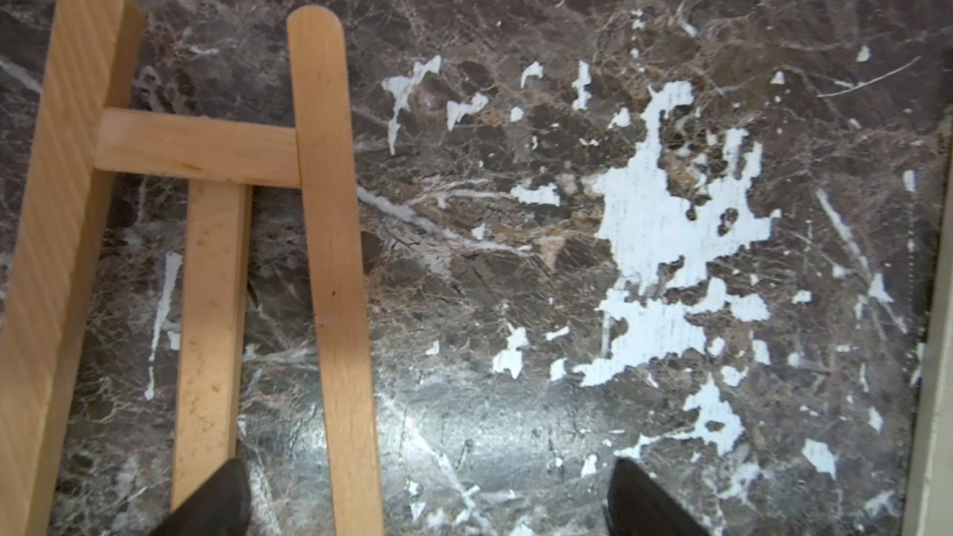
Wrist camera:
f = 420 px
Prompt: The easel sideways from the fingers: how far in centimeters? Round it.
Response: Around 10 centimeters left.

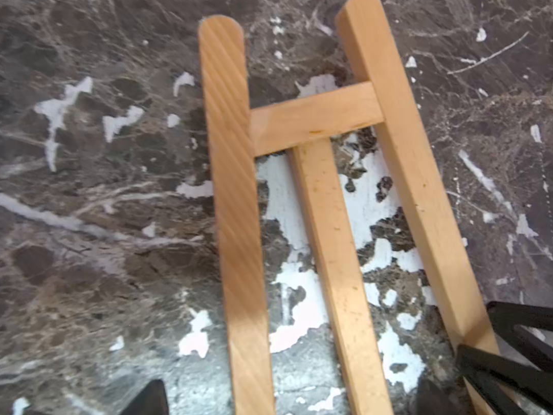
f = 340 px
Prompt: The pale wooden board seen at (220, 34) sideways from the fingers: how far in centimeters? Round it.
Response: Around 3 centimeters left.

